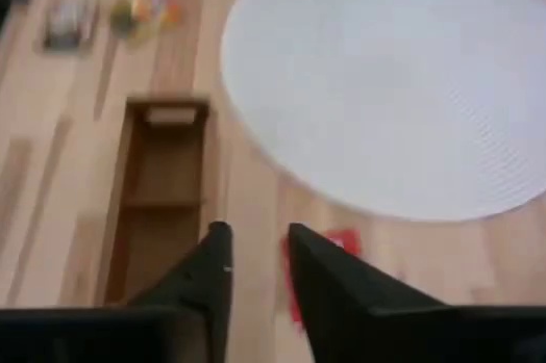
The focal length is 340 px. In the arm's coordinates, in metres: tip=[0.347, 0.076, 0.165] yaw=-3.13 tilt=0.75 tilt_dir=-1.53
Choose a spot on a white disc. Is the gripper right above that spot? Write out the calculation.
White disc: pixel (392, 83)
Where the gripper would land: (248, 283)
Error right in the image ≈ 0.148 m
Error up in the image ≈ 0.192 m
Image right, in the arm's axes = (cos(yaw), sin(yaw)) = (cos(-3.13), sin(-3.13)) = (-1.000, -0.012)
Image up, in the arm's axes = (-sin(yaw), cos(yaw)) = (0.012, -1.000)
Move = error right * image right + error up * image up = 0.148 * (-1.000, -0.012) + 0.192 * (0.012, -1.000) = (-0.146, -0.194) m
Goal = tip + move = (0.347, 0.076) + (-0.146, -0.194) = (0.201, -0.118) m
Length of the move = sqrt((-0.146)^2 + (-0.194)^2) = 0.243 m
Lined up (within 0.02 m)? 0.243 >= 0.02, so no
